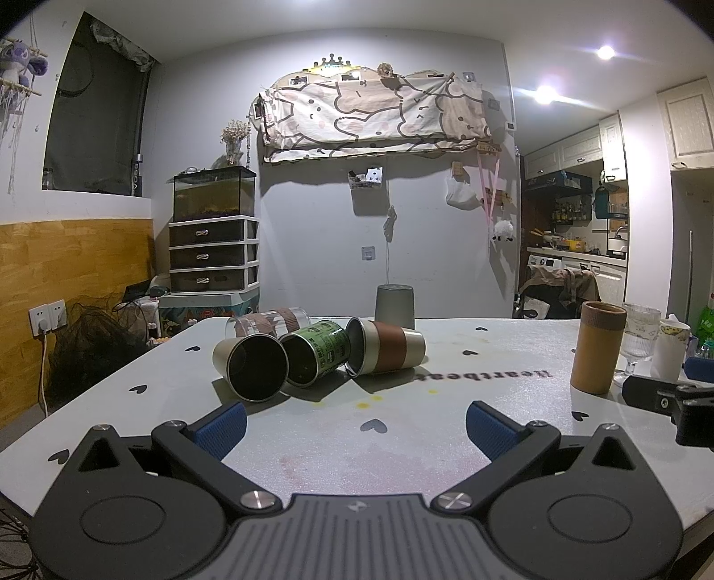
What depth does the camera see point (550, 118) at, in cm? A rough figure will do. 186
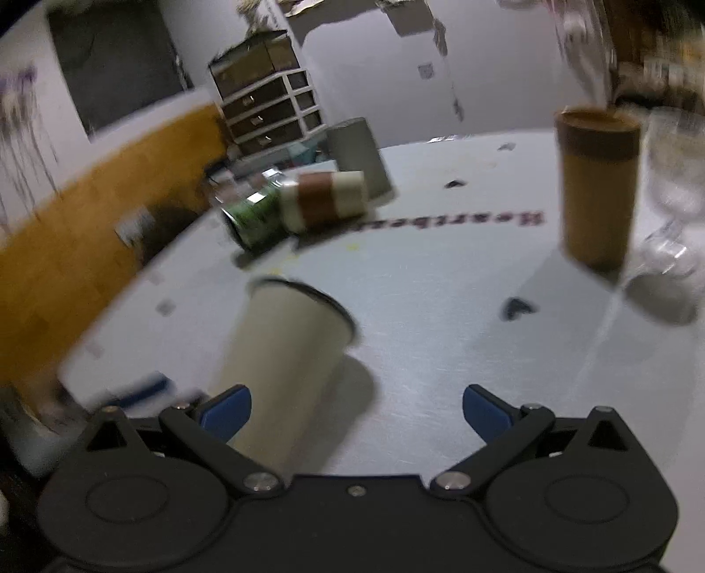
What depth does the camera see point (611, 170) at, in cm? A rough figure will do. 16
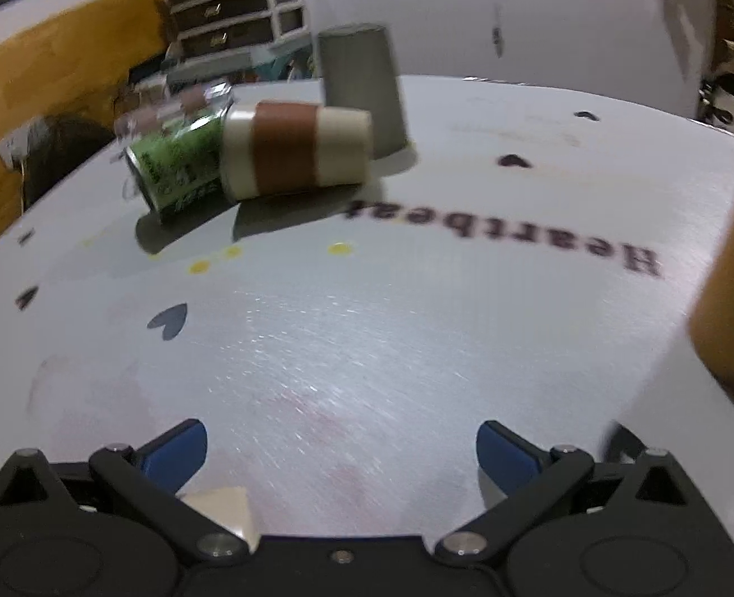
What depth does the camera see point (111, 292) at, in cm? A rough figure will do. 27
